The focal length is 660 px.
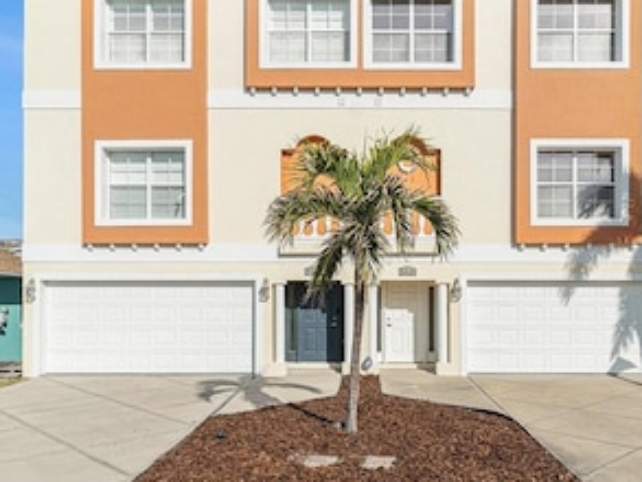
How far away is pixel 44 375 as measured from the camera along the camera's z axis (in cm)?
1559

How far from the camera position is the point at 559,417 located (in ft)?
34.6

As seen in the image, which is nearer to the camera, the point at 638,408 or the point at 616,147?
the point at 638,408

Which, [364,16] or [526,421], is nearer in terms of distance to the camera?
[526,421]

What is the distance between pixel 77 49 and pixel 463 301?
10.8 meters

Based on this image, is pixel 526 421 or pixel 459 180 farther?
pixel 459 180

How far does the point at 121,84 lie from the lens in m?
15.5

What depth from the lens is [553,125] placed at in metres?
14.8

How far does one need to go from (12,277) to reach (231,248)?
8.81 meters

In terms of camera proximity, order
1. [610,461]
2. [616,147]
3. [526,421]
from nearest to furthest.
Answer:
1. [610,461]
2. [526,421]
3. [616,147]

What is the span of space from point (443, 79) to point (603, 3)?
14.2 feet

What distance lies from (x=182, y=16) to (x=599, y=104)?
10.0 m

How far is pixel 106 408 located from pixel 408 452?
609cm

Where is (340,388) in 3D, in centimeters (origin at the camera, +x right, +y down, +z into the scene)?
(41, 283, 1264)

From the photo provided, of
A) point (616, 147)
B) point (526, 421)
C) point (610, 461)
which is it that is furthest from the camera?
point (616, 147)

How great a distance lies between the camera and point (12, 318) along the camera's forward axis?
20.9 metres

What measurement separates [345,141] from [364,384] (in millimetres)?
5598

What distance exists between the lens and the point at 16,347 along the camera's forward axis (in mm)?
21113

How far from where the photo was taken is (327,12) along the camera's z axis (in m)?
15.7

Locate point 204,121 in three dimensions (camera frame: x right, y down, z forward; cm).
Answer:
(-266, -279, 1537)

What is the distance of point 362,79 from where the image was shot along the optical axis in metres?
15.1

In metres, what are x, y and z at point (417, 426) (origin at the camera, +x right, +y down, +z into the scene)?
(1.41, 2.66, 9.42)

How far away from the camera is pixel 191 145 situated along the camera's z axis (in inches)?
605
